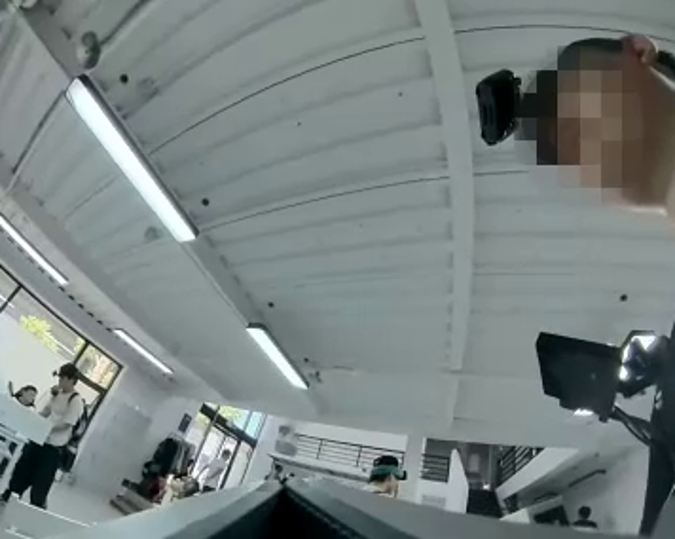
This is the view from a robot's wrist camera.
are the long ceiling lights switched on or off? switched on
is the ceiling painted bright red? no, the ceiling is white or pale grey.
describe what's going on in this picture the camera is tilted up in a big indoor space with a pale ridged ceiling and long light fixtures. a person with a black device strapped to their head is close by at the upper right, with their face pixelated. more people are further back near the windows and along the bottom, and there's a dark piece of equipment on the right.
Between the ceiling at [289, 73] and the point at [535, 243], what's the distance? 177 centimeters.
